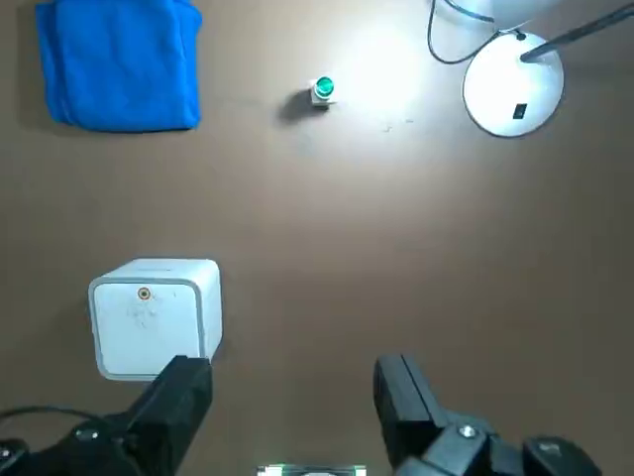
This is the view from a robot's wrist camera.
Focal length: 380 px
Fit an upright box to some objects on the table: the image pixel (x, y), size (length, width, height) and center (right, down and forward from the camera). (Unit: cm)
- white plastic box: [145, 313]; [15.1, 14.9, 12.2]; [-22.0, 10.8, 56.1] cm

